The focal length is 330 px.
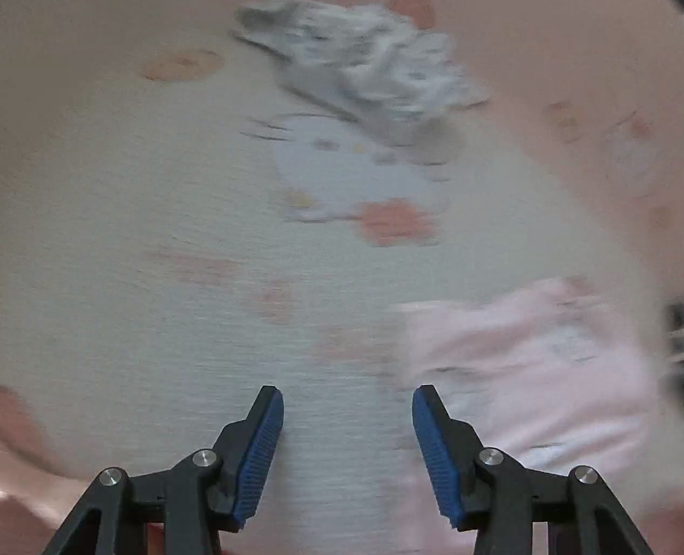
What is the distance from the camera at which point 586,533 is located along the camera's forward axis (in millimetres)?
40

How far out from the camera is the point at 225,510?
5.8cm

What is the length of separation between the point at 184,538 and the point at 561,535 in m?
0.086

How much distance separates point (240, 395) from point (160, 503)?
7.3 centimetres

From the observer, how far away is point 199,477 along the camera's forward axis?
0.063 m

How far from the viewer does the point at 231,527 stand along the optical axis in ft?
0.190

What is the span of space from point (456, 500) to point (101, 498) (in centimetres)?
8.6

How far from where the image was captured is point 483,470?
0.066 metres

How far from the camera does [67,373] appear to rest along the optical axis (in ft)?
0.363

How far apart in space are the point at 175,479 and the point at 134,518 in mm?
17

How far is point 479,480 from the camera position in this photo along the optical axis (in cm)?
6.6

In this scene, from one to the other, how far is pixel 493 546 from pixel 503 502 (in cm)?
1.3

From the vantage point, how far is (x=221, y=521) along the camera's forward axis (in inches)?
2.26

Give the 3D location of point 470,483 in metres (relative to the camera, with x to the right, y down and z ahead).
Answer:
(0.031, 0.049, 0.065)

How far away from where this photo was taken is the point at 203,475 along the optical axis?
6.4cm

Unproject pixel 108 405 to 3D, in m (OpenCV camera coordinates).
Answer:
(-0.104, 0.053, 0.112)

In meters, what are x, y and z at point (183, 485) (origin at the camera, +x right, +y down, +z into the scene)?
(-0.037, 0.047, 0.059)

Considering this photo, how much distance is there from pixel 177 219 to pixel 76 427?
0.378ft
